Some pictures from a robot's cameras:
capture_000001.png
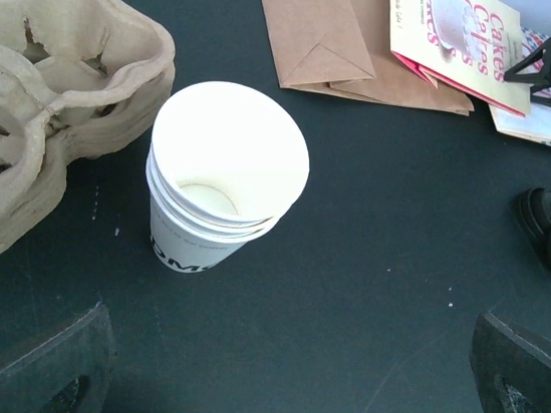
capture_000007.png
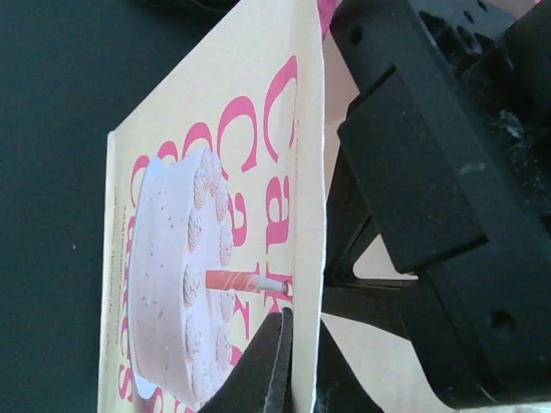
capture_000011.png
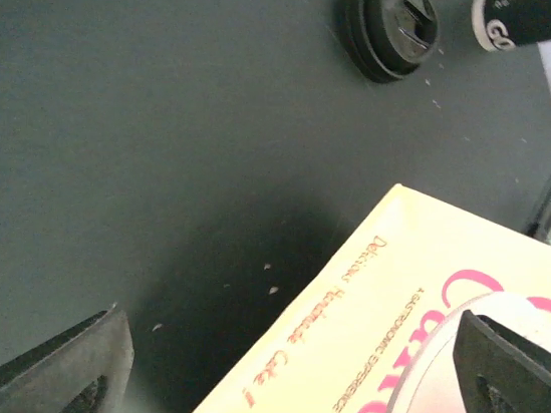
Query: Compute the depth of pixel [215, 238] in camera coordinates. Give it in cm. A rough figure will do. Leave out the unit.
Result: 24
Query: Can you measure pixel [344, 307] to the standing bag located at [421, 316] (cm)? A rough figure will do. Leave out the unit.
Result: 4
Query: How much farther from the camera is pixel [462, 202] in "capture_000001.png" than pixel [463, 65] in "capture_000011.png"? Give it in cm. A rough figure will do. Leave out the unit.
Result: 8
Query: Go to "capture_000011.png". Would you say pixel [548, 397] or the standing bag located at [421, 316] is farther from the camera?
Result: standing bag located at [421, 316]
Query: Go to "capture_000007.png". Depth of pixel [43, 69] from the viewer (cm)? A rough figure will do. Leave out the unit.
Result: 37
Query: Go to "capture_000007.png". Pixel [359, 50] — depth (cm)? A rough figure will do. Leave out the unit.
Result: 6
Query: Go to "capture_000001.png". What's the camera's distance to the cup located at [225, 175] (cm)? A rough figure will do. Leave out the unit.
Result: 30
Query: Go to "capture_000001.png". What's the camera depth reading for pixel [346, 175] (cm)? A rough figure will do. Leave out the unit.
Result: 43
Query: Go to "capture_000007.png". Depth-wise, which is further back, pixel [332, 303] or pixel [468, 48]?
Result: pixel [332, 303]
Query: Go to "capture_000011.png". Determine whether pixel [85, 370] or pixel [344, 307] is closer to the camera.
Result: pixel [85, 370]
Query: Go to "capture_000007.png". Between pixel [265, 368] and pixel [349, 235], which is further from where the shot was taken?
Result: pixel [349, 235]
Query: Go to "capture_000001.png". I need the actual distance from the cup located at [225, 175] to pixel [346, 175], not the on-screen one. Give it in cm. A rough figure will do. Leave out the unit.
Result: 18
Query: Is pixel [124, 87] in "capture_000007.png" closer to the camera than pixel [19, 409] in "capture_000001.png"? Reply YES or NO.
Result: NO
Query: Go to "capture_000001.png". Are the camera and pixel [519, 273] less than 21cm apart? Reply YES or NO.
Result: NO
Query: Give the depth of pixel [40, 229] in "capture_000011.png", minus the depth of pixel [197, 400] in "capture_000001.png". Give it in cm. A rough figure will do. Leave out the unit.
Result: -10
